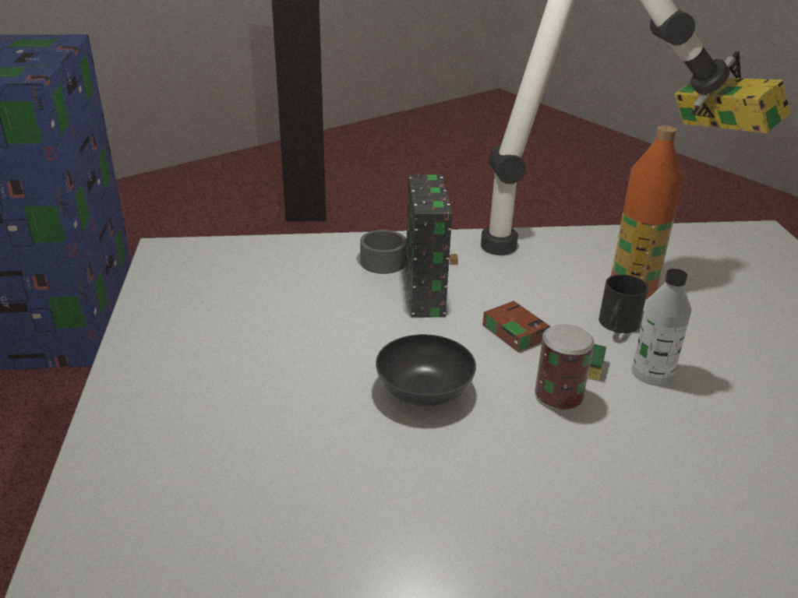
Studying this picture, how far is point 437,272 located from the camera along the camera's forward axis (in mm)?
1303

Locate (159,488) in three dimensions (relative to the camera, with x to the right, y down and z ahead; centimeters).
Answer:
(-31.1, 24.6, 100.3)

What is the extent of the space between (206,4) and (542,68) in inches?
95.05

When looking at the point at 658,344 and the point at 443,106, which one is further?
the point at 443,106

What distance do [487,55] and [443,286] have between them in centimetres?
350.9

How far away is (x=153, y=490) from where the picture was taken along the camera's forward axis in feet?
3.281

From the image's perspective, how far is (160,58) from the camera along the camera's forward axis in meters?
3.321

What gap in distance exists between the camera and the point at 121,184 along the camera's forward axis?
133.22 inches

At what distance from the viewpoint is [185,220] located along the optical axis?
3.108m

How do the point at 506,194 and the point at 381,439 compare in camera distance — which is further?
the point at 506,194

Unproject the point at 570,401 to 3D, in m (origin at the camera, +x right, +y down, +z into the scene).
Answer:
(0.253, 0.151, 1.139)

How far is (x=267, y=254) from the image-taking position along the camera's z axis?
153.1 cm

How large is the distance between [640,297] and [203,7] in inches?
106.64

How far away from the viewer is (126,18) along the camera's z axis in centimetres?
316.0

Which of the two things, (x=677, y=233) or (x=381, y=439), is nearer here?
(x=381, y=439)

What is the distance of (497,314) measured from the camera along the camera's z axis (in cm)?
131.4

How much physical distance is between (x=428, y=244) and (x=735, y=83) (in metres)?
0.699

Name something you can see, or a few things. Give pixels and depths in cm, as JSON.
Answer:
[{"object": "bottle", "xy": [662, 331], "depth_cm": 115.3}]
